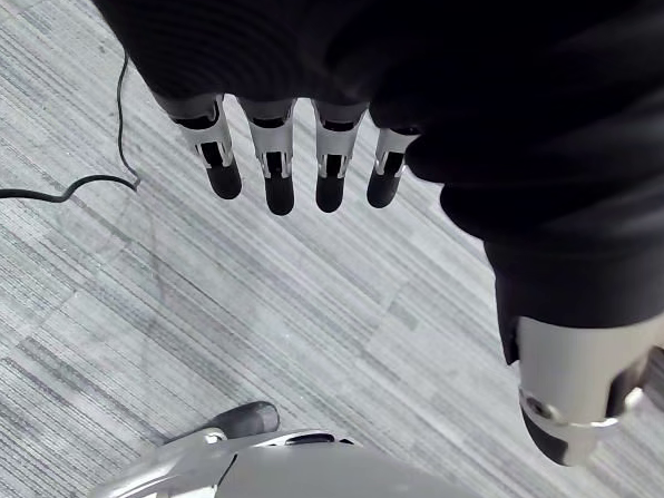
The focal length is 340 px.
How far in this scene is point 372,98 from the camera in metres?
0.063

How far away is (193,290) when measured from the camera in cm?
56.9

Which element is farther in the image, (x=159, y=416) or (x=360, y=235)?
(x=360, y=235)

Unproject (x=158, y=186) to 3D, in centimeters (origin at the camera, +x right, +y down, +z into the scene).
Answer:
(-29.8, -10.7, 59.7)

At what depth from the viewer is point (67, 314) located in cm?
51.2

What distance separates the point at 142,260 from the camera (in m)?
0.557

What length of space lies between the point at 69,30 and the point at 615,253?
84.6 centimetres

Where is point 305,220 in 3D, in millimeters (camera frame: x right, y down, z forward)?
(-50, -55, 654)

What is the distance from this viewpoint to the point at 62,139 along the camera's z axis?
1.823 feet

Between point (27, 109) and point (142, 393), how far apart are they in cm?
48.3

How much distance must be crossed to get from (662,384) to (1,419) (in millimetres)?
1270

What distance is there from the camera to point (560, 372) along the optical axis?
66mm

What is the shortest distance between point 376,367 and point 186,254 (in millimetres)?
385

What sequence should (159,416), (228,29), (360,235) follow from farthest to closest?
(360,235)
(159,416)
(228,29)

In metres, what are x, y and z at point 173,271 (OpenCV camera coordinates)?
(-0.261, 0.037, 0.567)

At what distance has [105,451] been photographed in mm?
473

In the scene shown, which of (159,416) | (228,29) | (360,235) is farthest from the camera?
(360,235)

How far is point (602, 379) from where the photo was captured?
63 millimetres

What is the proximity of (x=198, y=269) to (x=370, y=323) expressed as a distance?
1.046ft

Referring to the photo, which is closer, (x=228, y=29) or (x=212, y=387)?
(x=228, y=29)

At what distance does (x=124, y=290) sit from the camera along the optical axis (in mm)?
536

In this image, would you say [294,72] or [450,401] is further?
[450,401]

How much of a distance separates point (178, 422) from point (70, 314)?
22.6 centimetres
